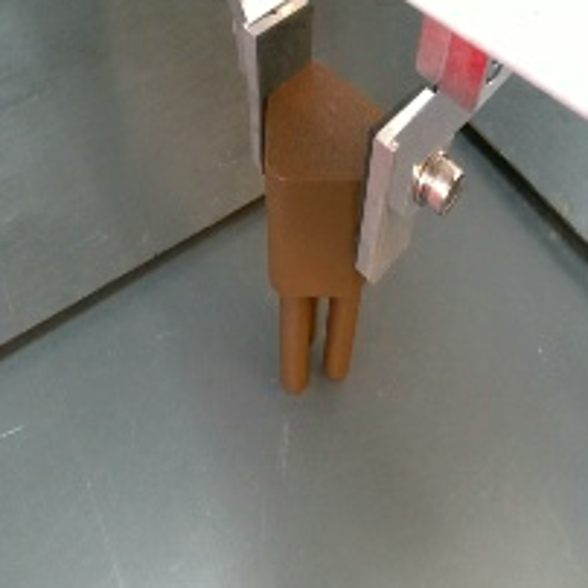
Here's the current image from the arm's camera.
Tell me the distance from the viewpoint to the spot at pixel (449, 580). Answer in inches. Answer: 7 inches.
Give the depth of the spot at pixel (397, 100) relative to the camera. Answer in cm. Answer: 28 centimetres.
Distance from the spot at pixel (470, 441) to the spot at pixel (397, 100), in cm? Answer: 16 centimetres.
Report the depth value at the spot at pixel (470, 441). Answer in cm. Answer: 20 centimetres.
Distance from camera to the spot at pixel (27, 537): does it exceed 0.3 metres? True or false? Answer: False.
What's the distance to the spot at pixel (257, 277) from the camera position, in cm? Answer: 23 centimetres.
